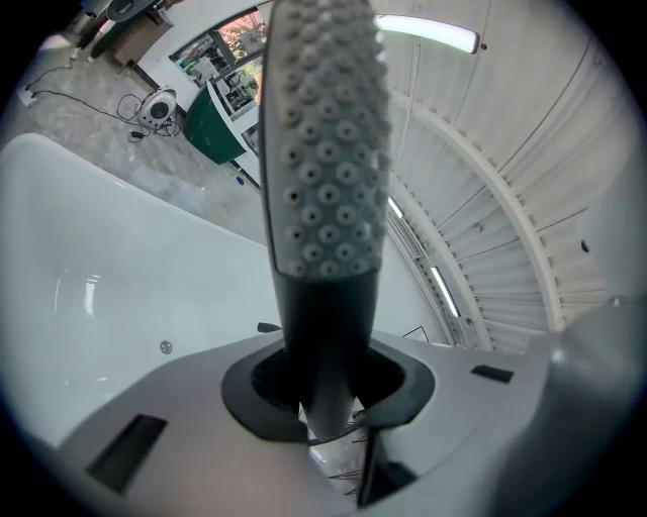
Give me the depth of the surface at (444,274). about 112.6 inches
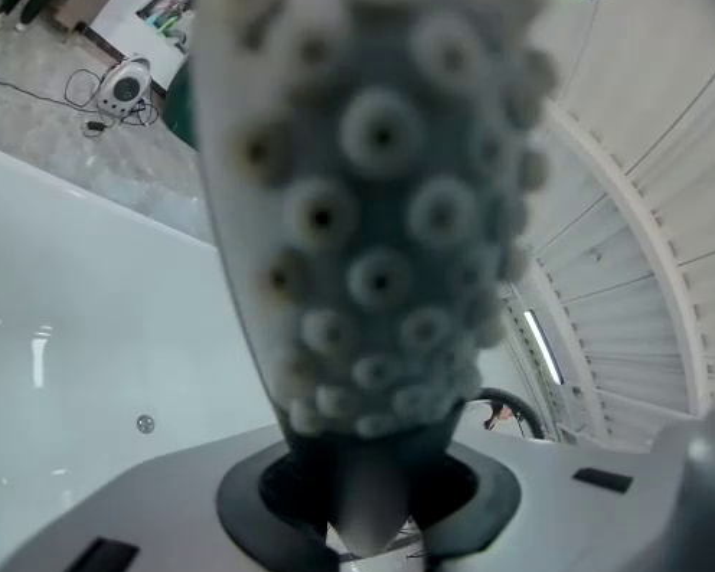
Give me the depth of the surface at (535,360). about 126.9 inches
